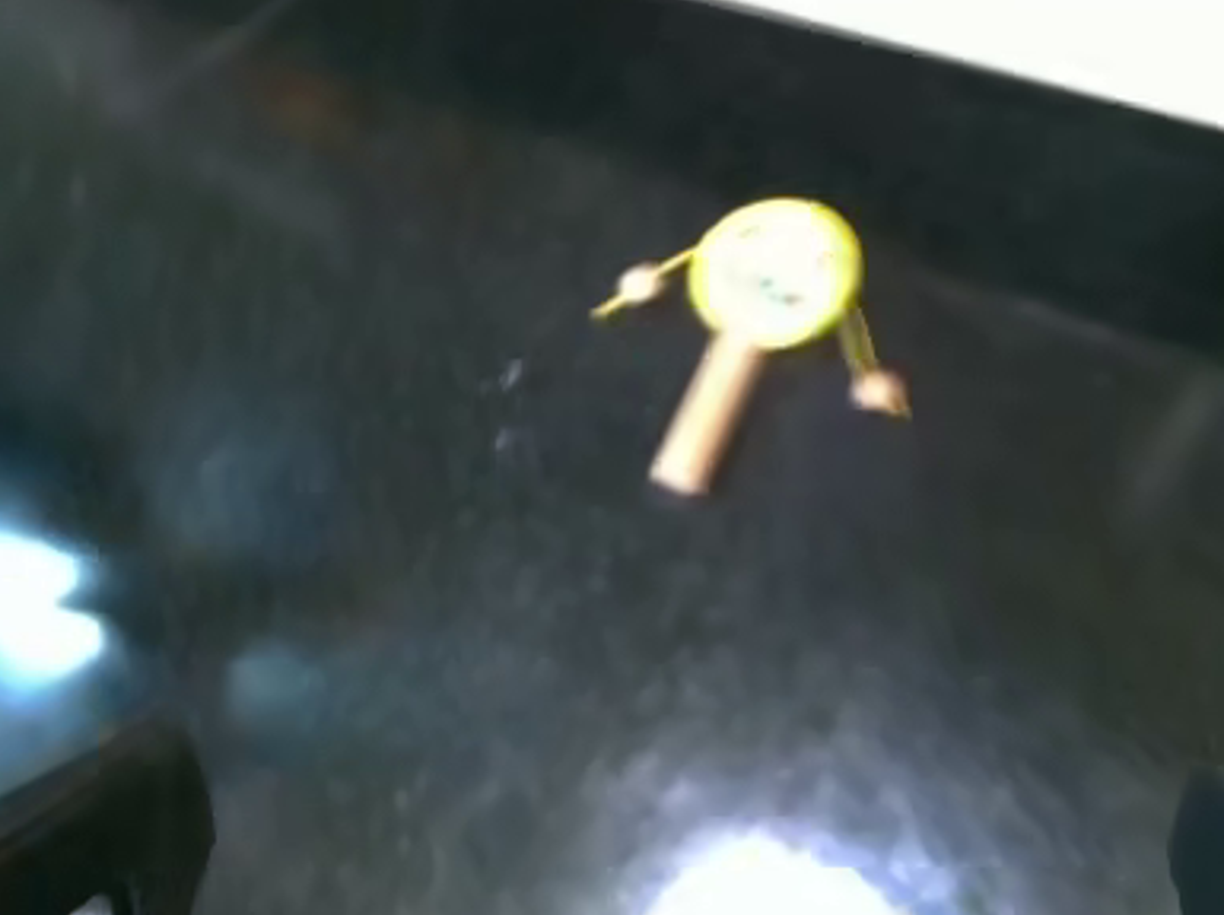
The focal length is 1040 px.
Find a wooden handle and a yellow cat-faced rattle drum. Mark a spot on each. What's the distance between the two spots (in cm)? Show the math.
Wooden handle: at (726, 373), depth ~ 34.0 cm
Yellow cat-faced rattle drum: at (777, 265), depth ~ 34.9 cm
Difference in the image plane ~ 4.0 cm
Depth difference = 34.9 - 34.0 = 0.9 cm
Straight-line distance = sqrt(difference in the image plane**2 + depth difference**2) = sqrt(4.0**2 + 0.9**2) = 4.1 cm
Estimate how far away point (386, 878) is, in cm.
32.4
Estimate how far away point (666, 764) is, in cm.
31.4
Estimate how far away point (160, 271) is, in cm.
41.0
